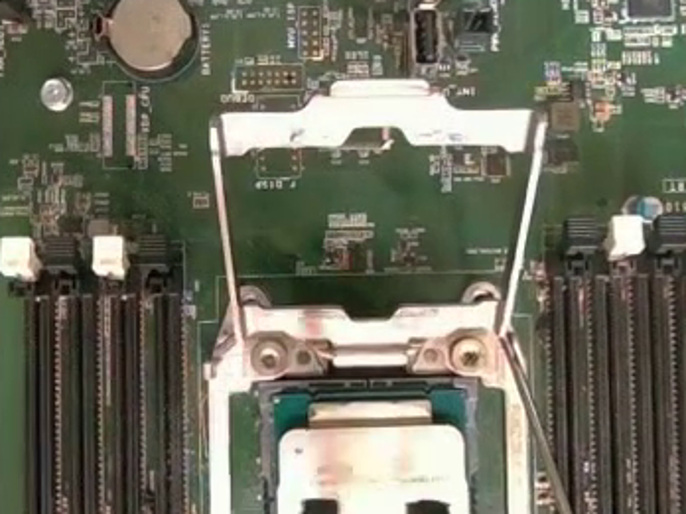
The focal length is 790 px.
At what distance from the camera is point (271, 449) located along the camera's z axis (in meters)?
0.18

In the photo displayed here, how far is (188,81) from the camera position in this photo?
0.621 feet

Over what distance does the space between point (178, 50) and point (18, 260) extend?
2.40 inches

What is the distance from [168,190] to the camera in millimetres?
188

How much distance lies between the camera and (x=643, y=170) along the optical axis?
0.627ft

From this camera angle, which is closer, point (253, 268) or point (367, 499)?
point (367, 499)

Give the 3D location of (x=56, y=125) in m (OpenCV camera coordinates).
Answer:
(-0.070, -0.032, 0.188)

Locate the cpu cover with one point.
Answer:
(375,115)

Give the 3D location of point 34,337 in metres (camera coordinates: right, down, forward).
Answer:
(-0.073, 0.019, 0.184)

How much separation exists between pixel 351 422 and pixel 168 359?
0.05 metres

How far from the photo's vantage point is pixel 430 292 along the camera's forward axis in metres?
0.19

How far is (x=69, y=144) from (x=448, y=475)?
11.9 centimetres

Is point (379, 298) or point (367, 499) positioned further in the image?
point (379, 298)

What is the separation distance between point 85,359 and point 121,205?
0.04m

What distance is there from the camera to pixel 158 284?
0.18 metres

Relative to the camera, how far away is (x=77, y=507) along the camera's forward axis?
0.606ft

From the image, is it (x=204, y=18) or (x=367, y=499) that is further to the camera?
(x=204, y=18)

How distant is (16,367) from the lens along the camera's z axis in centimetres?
18.6
